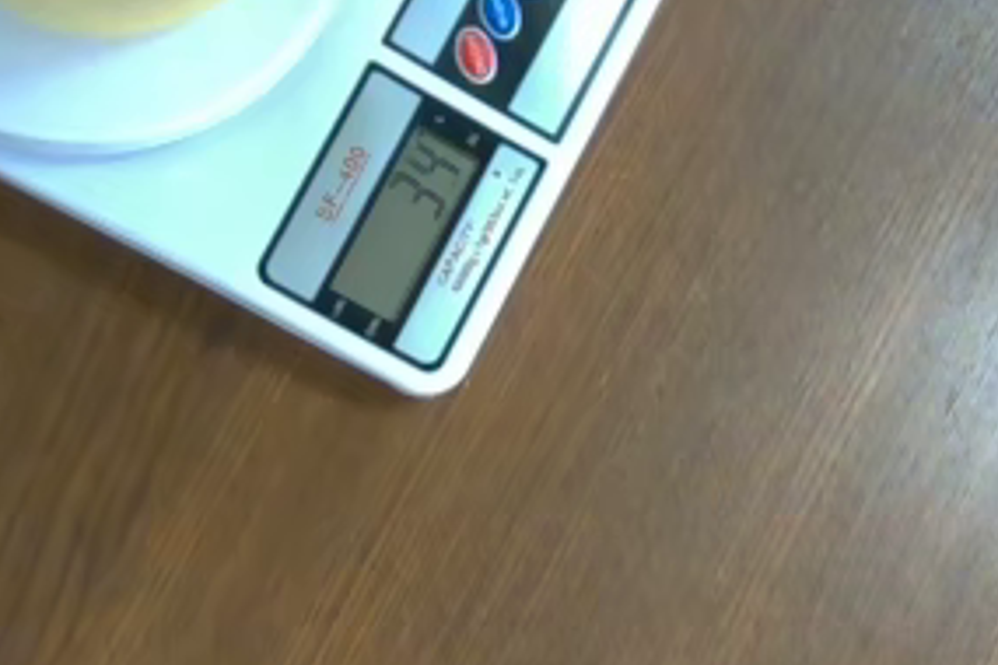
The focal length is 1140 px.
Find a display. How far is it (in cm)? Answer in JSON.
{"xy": [411, 215], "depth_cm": 30.7}
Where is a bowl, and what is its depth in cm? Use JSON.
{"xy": [131, 5], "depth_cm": 25.5}
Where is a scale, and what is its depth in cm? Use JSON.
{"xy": [323, 145], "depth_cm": 30.5}
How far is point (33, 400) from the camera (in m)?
0.32
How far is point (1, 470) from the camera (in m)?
0.32
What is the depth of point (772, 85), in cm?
33.3
